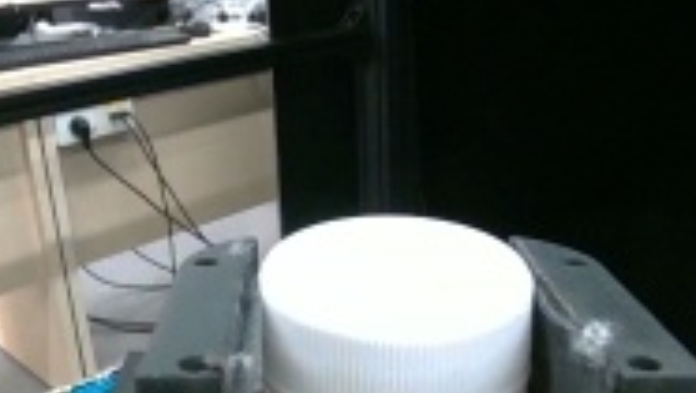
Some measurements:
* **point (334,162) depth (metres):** 1.5
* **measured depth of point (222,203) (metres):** 1.8
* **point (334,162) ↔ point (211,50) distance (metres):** 0.4
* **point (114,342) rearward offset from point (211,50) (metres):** 0.7
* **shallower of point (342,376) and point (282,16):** point (342,376)
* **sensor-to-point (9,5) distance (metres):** 1.8
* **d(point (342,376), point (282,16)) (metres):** 1.3
